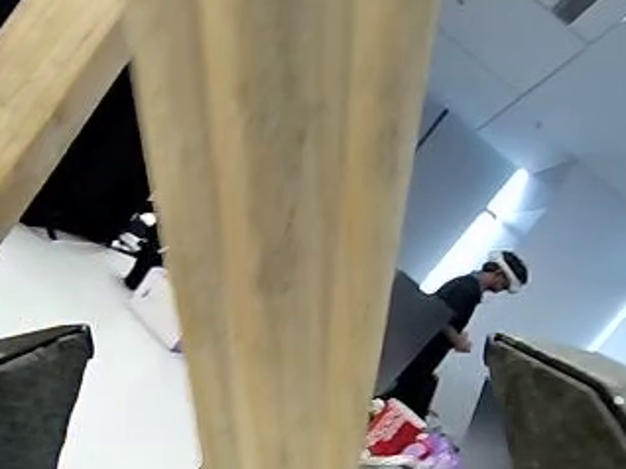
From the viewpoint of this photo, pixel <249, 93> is 87 millimeters away.
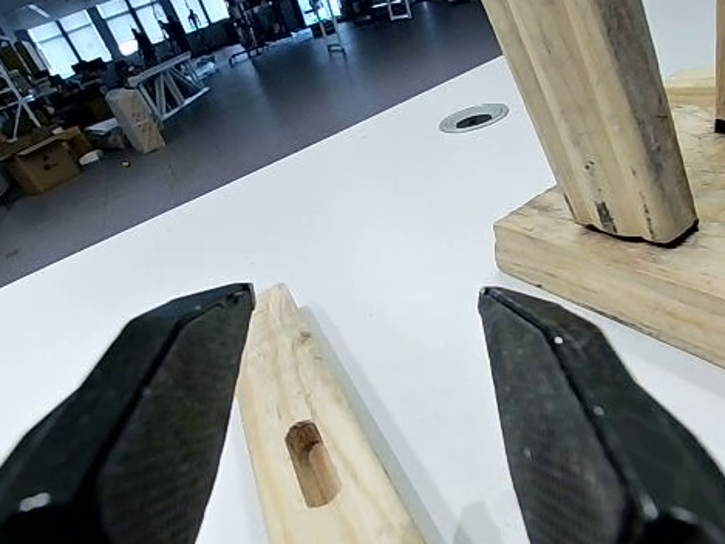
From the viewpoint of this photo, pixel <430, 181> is 320 millimeters away.
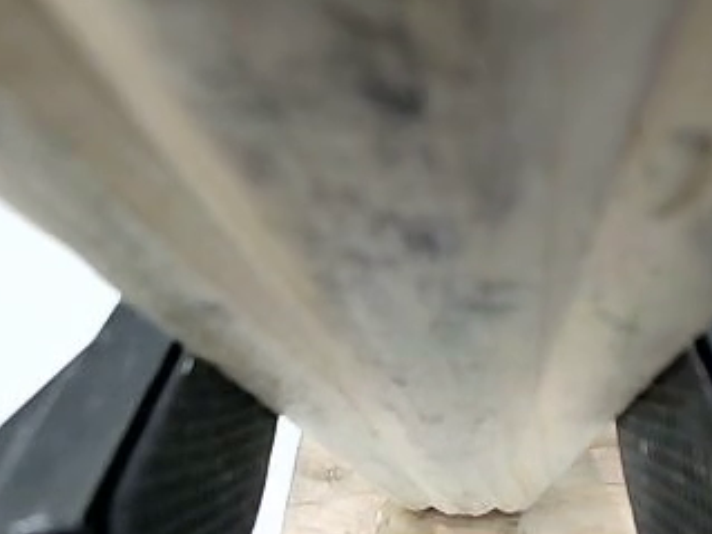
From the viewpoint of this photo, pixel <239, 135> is 43 millimeters away.
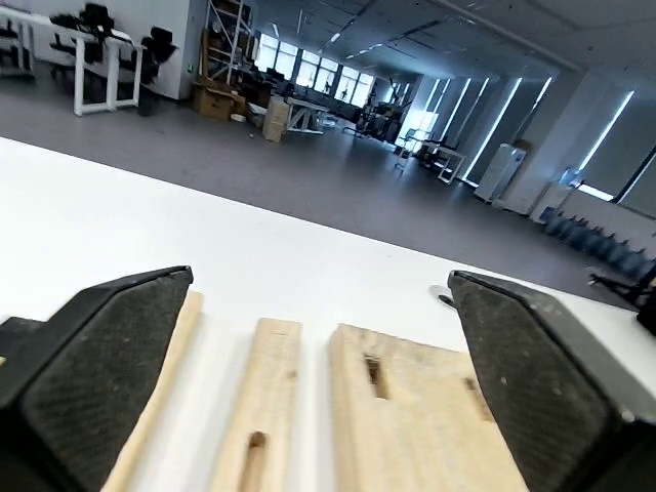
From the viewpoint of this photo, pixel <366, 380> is 208 millimeters away.
